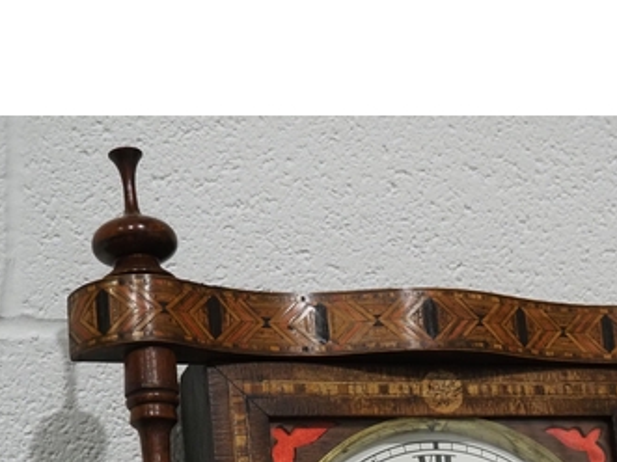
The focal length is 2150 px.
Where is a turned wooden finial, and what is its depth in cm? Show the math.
Pixel: (133, 228)
Opposite edges: (122, 148), (138, 271)
Apparent span = √((138 − 122)² + (271 − 148)²) = 124 px
Physical span ≈ 7.3 cm
Distance from the camera = focal length × physical span / apparent span = 2150 × 7.3 / 124 = 126.6 cm
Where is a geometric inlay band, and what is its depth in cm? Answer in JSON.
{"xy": [377, 325], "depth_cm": 131.2}
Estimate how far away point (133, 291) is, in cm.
125.2
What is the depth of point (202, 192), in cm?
149.6
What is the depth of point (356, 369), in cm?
131.7
